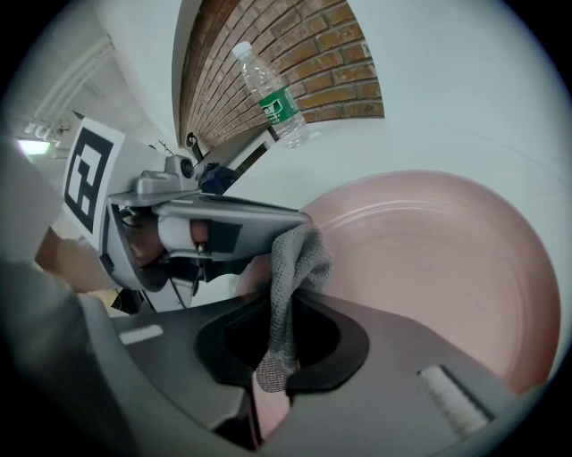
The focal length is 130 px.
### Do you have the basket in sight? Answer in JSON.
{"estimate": false}

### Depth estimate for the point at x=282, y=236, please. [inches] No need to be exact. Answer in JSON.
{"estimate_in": 4}

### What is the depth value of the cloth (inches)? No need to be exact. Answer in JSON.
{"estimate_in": 4}

